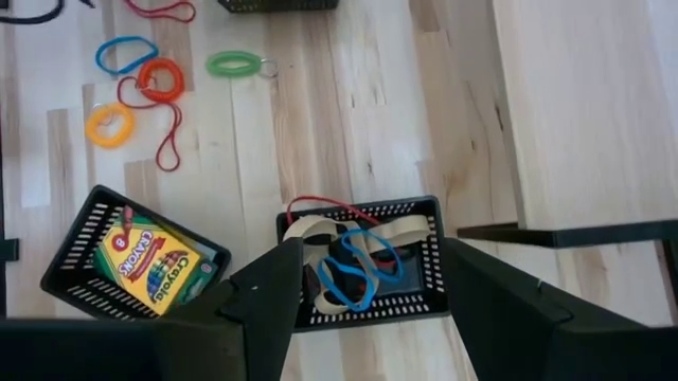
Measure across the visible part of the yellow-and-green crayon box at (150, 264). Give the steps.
Actual span: about 7.3 cm
Endpoints: (130, 293), (173, 235)
Span in the image = sqrt((173 - 130)^2 + (293 - 235)^2) = 72 px
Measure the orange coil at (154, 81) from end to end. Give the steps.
Actual span: about 5.2 cm
Endpoints: (138, 84), (182, 77)
Span in the image = sqrt((182 - 138)^2 + (84 - 77)^2) = 45 px
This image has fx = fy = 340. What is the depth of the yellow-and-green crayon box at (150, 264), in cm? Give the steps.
Distance from the camera = focal length * actual span / span in the image = 340 * 7.3 / 72 = 34.5 cm
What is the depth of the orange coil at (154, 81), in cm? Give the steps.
Distance from the camera = focal length * actual span / span in the image = 340 * 5.2 / 45 = 39.3 cm
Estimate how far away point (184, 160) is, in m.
0.390
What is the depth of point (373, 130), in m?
0.389
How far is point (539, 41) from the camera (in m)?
0.242
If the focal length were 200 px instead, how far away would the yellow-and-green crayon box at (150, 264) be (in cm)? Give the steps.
Distance from the camera = focal length * actual span / span in the image = 200 * 7.3 / 72 = 20.3 cm
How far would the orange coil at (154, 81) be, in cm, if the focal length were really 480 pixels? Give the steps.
Distance from the camera = focal length * actual span / span in the image = 480 * 5.2 / 45 = 55.5 cm
